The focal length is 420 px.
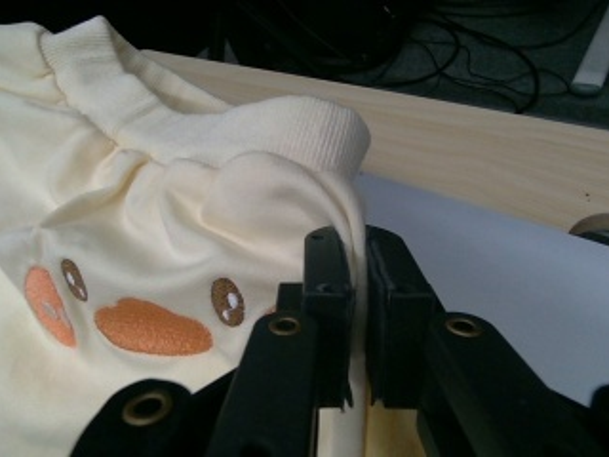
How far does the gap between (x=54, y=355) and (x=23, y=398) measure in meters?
0.021

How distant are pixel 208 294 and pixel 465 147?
0.222 meters

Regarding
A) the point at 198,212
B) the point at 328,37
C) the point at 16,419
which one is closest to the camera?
the point at 198,212

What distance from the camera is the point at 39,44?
0.195 meters

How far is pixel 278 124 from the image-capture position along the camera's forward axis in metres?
0.130

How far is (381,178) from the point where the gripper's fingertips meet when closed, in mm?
168

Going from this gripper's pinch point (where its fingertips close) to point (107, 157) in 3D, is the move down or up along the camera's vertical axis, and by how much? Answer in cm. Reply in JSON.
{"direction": "up", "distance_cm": 4.0}

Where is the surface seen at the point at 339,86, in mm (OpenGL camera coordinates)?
(31, 126, -367)

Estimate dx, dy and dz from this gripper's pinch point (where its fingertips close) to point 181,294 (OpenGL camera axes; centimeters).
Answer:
(-5.3, -1.7, -3.4)

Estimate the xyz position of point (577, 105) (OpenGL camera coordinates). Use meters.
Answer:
(0.712, 0.320, -1.065)

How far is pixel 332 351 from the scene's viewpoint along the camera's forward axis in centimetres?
7.7

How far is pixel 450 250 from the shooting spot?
227 mm

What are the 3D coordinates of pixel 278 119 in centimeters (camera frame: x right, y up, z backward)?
(-0.8, 3.5, -13.1)

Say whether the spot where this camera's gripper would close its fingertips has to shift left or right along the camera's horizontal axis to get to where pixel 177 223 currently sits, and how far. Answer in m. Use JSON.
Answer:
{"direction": "left", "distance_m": 0.056}

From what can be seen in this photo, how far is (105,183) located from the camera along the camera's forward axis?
0.187 meters

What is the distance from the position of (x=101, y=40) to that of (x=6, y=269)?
11.9 cm

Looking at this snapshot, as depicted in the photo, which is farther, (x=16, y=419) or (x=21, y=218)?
(x=21, y=218)

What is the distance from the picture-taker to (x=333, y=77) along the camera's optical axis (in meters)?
1.406

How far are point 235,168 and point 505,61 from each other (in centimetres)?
135.4

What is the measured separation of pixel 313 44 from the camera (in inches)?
54.37

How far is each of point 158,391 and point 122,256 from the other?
120mm

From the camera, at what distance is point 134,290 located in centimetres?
15.9

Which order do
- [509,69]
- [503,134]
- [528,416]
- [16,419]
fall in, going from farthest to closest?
1. [509,69]
2. [503,134]
3. [16,419]
4. [528,416]

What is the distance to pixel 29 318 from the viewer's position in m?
0.199

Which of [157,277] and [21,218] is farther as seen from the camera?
[21,218]

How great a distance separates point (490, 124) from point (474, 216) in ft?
0.312

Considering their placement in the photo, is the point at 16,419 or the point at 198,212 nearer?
the point at 198,212
